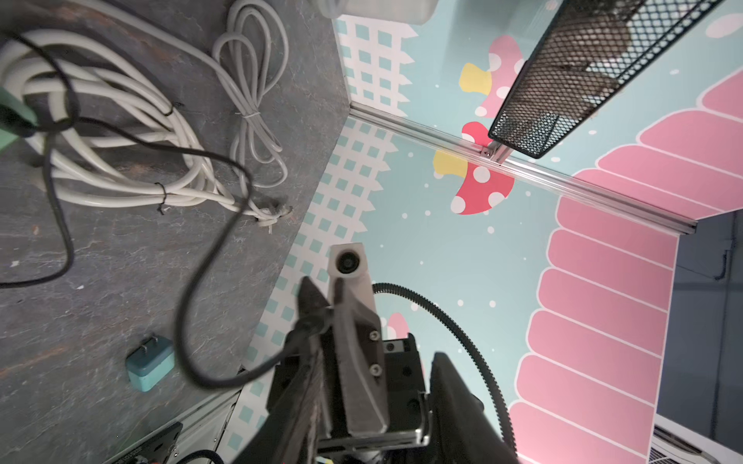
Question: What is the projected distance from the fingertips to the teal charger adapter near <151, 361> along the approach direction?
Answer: 14.4cm ahead.

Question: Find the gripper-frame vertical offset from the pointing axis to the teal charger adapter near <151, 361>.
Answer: Shift 18.7cm down.

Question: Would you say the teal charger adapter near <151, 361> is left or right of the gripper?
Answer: My answer: left.

